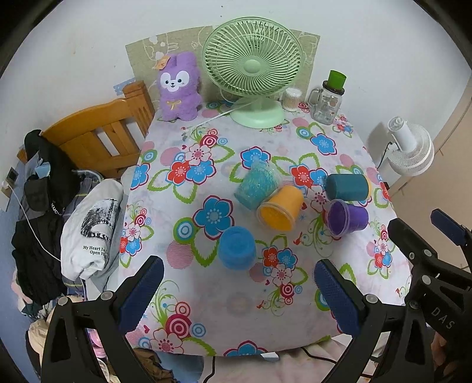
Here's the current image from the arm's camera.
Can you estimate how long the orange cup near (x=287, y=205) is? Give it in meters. 0.090 meters
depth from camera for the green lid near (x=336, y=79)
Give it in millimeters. 369 millimeters
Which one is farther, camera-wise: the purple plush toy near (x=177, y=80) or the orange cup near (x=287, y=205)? the purple plush toy
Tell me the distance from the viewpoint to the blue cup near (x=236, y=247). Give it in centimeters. 26.4 centimeters
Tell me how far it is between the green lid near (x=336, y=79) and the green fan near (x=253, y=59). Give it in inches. 11.1 inches
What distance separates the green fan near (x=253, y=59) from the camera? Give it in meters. 0.271 meters
